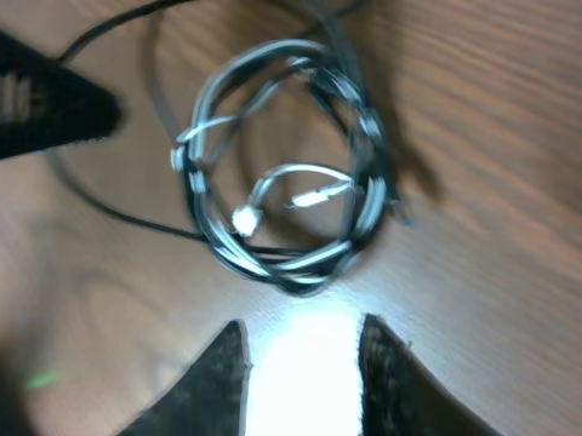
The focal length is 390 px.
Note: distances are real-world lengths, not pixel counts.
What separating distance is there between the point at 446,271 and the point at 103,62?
1.194ft

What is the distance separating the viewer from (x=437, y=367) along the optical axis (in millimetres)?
222

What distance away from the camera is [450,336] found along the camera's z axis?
220 millimetres

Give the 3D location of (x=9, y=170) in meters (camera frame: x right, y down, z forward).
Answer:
(-0.321, -0.055, 0.448)

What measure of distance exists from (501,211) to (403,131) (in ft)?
0.240

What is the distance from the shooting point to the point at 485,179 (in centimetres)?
21.7

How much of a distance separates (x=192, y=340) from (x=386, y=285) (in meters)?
0.160

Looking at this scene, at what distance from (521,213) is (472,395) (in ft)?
0.335

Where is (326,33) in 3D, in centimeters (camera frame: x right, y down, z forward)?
(2.5, -12.8, 27.1)

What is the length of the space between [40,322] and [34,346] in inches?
1.03

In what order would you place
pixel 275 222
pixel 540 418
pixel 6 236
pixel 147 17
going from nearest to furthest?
pixel 540 418
pixel 275 222
pixel 147 17
pixel 6 236

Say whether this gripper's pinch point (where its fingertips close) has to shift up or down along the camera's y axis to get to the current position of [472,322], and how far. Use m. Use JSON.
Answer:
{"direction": "down", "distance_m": 0.023}

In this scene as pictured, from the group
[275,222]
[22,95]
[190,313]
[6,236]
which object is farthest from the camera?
[6,236]

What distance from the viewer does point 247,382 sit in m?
0.279

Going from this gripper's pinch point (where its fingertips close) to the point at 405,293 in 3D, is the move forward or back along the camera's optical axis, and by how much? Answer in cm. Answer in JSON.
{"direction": "forward", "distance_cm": 13.8}

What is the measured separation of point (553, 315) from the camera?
0.198 meters

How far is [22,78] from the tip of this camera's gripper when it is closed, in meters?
0.121

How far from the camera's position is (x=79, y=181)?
38.6 centimetres

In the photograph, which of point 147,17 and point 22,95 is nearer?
point 22,95

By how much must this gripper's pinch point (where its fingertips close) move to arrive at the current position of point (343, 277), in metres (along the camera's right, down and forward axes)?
(0.033, 0.004, 0.157)

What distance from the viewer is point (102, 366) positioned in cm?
35.0

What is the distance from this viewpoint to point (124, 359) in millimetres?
338

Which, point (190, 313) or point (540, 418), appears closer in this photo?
point (540, 418)

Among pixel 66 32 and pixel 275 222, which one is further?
pixel 66 32

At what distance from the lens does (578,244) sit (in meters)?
0.195

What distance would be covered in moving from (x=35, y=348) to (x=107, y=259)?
0.138 metres

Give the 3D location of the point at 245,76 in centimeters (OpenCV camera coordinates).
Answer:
(-3.3, -10.3, 28.7)
